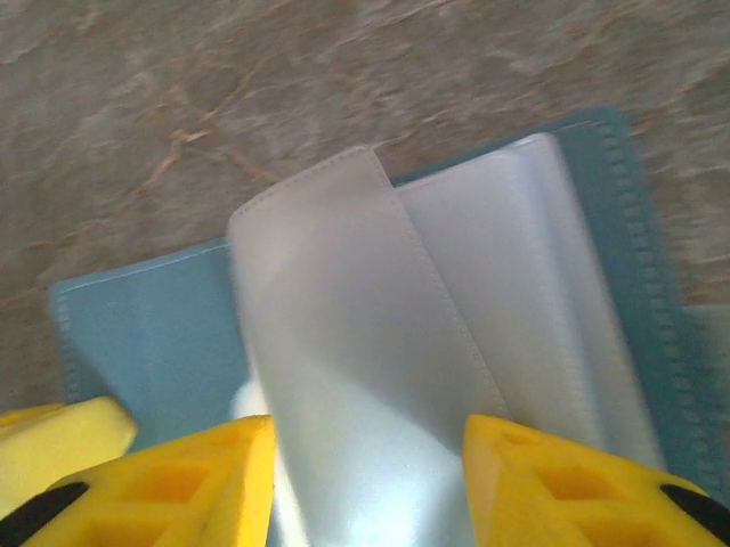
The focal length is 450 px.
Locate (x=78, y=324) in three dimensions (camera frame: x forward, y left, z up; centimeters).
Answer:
(15.2, 10.0, -1.9)

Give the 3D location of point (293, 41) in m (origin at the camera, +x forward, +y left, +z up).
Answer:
(0.124, 0.021, 0.064)

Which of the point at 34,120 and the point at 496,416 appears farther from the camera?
the point at 34,120

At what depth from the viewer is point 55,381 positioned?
15.5 centimetres

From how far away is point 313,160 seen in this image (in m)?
0.120

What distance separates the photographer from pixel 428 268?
0.100 metres

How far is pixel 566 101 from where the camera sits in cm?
9.7

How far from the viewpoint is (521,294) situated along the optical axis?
0.306 ft

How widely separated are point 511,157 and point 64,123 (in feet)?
0.518

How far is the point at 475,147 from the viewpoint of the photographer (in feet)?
0.340

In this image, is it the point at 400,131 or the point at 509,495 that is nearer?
the point at 509,495

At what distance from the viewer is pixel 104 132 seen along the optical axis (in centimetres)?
15.2

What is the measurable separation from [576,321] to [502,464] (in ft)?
0.123

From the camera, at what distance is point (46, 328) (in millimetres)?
158

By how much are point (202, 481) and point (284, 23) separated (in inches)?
4.64

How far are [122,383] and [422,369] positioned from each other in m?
0.102

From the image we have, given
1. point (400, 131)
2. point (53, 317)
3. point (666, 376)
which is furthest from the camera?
point (53, 317)
